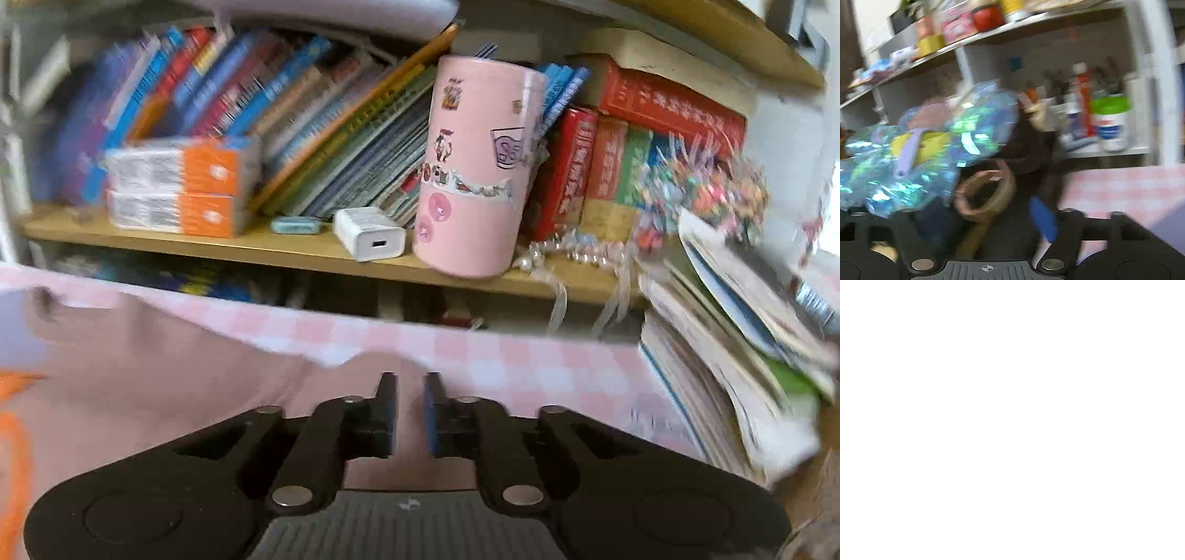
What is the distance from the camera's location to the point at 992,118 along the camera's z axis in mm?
269

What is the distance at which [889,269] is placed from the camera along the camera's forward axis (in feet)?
0.162

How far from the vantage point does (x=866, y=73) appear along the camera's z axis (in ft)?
1.949

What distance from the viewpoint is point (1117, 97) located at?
17.25 inches

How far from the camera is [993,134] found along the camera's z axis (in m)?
0.258

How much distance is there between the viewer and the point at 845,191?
22.7cm

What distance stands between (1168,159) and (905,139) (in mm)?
461

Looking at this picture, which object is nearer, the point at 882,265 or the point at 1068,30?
the point at 882,265

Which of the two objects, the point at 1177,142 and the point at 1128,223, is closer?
the point at 1128,223

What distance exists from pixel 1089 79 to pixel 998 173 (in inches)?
14.12

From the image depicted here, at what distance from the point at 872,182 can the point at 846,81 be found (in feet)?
4.157

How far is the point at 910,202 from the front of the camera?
20.1cm

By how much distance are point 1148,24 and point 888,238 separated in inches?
15.68

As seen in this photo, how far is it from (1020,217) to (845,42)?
1.372m

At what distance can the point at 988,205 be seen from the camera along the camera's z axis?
276 mm

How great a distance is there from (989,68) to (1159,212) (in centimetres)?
50.9

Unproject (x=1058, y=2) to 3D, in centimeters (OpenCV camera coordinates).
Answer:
(8.2, -22.6, 30.9)

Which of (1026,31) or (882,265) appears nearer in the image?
(882,265)

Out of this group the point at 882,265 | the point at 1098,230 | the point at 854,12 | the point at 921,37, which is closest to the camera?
the point at 882,265

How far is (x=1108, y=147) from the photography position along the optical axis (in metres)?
0.434

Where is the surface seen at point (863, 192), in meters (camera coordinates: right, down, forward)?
(-0.183, 0.065, 0.224)

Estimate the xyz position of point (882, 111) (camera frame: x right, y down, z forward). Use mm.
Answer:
(-445, -102, 665)

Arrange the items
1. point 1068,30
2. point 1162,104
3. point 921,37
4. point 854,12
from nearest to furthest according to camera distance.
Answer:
point 1162,104
point 921,37
point 1068,30
point 854,12
